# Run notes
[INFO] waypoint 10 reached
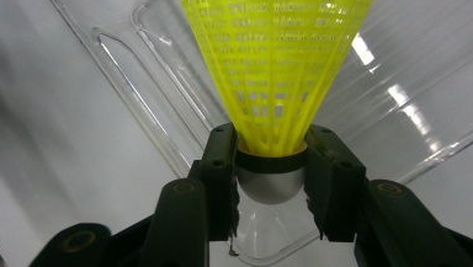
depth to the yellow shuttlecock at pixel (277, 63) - 7.1 centimeters
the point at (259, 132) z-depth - 8.5 centimeters
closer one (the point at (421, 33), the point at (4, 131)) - the point at (421, 33)
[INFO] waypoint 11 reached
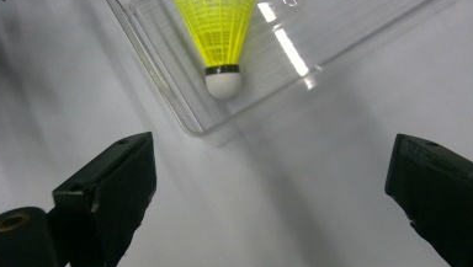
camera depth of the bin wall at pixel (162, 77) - 22.4 centimeters
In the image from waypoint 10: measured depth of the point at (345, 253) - 17.1 centimeters
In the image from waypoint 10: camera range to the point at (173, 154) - 18.1 centimeters
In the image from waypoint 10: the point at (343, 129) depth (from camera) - 16.4 centimeters
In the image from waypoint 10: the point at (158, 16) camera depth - 17.3 centimeters
